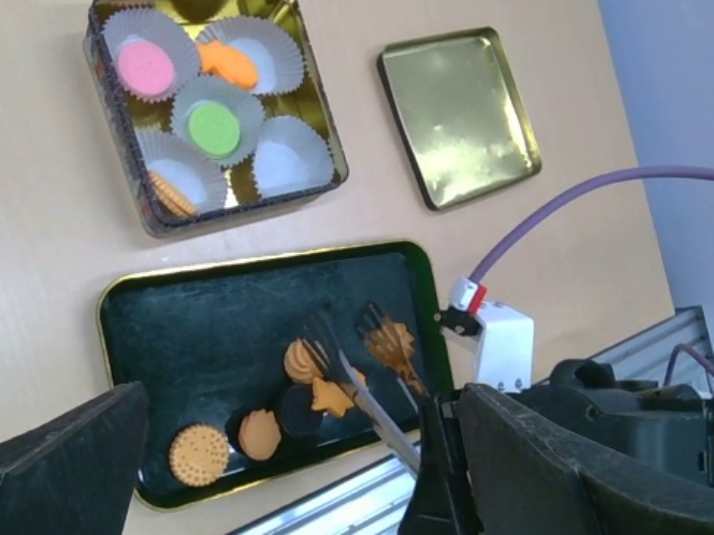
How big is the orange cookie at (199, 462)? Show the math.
Physical size: about 4.8 cm
Edge pixels: (199, 424), (199, 485)
Apparent size = 485 - 424 = 61 px
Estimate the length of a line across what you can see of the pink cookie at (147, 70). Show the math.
Physical size: about 4.4 cm
Edge pixels: (124, 47), (166, 90)
Apparent size = sqrt((166 - 124)^2 + (90 - 47)^2) = 60 px
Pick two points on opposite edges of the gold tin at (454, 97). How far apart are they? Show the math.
Physical size: about 17.3 cm
Edge pixels: (433, 37), (487, 191)
Apparent size = sqrt((487 - 433)^2 + (191 - 37)^2) = 163 px
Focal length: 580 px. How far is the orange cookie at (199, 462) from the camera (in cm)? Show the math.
Depth = focal length * physical size / apparent size = 580 * 4.8 / 61 = 45.6 cm
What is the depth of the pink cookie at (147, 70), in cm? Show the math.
Depth = focal length * physical size / apparent size = 580 * 4.4 / 60 = 42.5 cm
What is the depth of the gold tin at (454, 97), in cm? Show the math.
Depth = focal length * physical size / apparent size = 580 * 17.3 / 163 = 61.6 cm
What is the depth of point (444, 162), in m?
0.607
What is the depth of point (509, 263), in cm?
64.4
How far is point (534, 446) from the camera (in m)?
0.100
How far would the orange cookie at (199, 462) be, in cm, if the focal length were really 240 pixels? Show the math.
Depth = focal length * physical size / apparent size = 240 * 4.8 / 61 = 18.9 cm
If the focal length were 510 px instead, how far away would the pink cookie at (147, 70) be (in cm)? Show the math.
Depth = focal length * physical size / apparent size = 510 * 4.4 / 60 = 37.4 cm
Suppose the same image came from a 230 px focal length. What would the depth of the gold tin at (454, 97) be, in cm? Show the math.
Depth = focal length * physical size / apparent size = 230 * 17.3 / 163 = 24.4 cm
